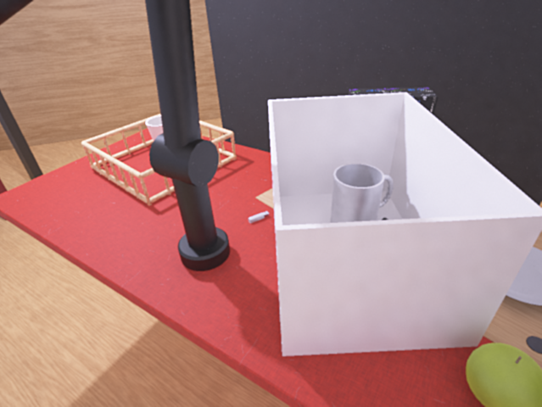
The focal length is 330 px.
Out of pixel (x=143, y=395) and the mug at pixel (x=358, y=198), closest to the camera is the mug at pixel (x=358, y=198).
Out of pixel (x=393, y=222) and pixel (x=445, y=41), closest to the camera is pixel (x=393, y=222).
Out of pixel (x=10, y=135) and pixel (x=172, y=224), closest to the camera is pixel (x=172, y=224).
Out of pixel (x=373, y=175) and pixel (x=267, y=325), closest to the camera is pixel (x=267, y=325).
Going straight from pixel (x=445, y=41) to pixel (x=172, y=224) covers 82.3 cm.
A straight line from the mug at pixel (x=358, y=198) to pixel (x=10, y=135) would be 211.6 cm long.
